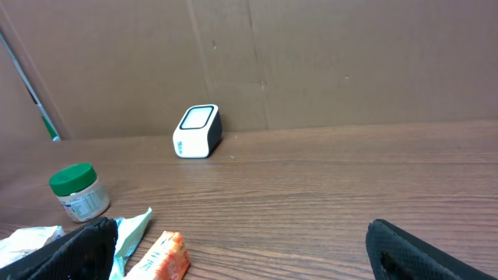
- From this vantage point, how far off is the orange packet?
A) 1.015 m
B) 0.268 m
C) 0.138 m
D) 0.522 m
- B
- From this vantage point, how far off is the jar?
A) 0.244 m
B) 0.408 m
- B
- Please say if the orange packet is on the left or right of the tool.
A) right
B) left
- B
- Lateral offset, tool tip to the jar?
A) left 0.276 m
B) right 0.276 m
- A
